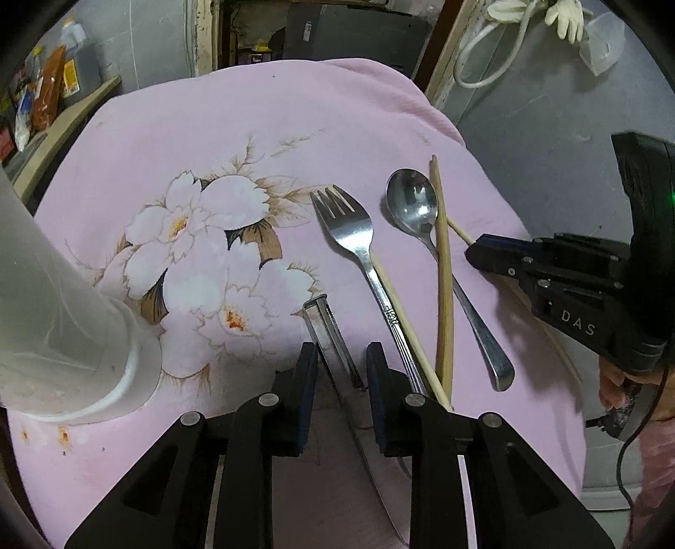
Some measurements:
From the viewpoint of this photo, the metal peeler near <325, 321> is 13.0 centimeters away.
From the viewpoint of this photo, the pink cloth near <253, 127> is 19.0 centimeters away.
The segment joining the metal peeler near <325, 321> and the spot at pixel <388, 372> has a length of 4.7 centimeters.
